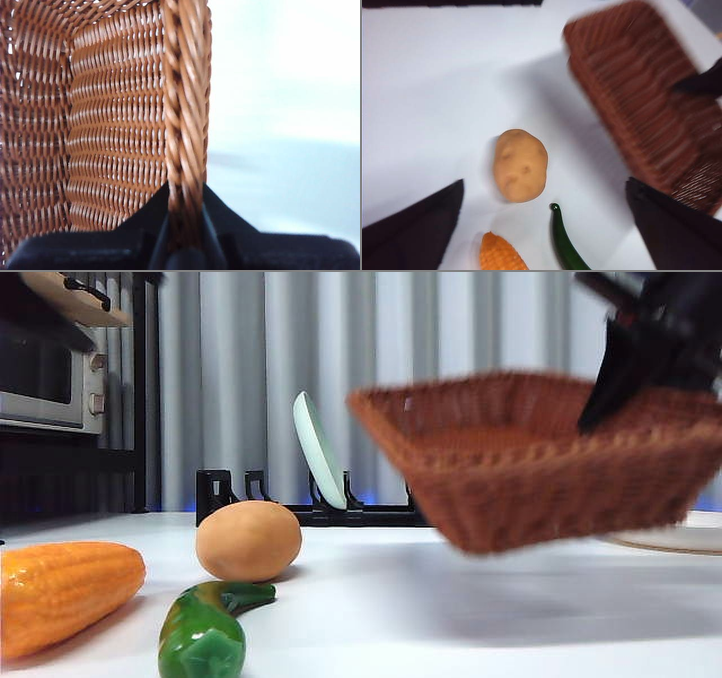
What's the spatial distance between the spot at pixel (513,172) and the potato at (520,164)?
Answer:
The potato at (520,164) lies at a distance from the spot at pixel (513,172) of about 1.1 centimetres.
Tell me the distance from the viewpoint to the spot at pixel (442,89).
Answer:
Seen from the camera, the spot at pixel (442,89) lies at a depth of 36.9 centimetres.
please estimate depth for the potato at (520,164)
Answer:
The estimated depth of the potato at (520,164) from the camera is 27.9 centimetres.
depth from camera for the spot at pixel (504,206)
Answer:
The camera is separated from the spot at pixel (504,206) by 31.8 centimetres.
Identify the one closer to the camera: the spot at pixel (633,129) or the spot at pixel (490,260).
Answer:
Depth-wise, of the spot at pixel (633,129) and the spot at pixel (490,260), the nearer is the spot at pixel (490,260).
